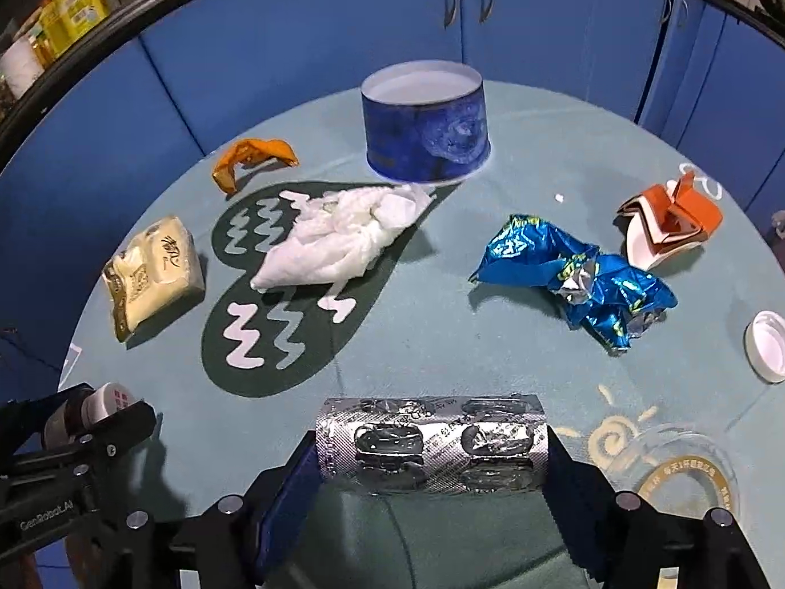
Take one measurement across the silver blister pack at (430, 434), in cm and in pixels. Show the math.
True size ≈ 3.1 cm
Edge pixels: (430, 396), (432, 494)
Size in pixels = sqrt((432 - 430)^2 + (494 - 396)^2) = 98 px
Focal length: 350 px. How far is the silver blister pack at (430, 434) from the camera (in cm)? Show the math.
Depth = focal length * true size / size in pixels = 350 * 3.1 / 98 = 11.1 cm
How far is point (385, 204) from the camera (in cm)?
14.9
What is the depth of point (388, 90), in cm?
15.9
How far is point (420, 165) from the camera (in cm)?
17.9
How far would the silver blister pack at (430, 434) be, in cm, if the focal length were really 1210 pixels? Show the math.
Depth = focal length * true size / size in pixels = 1210 * 3.1 / 98 = 38.3 cm
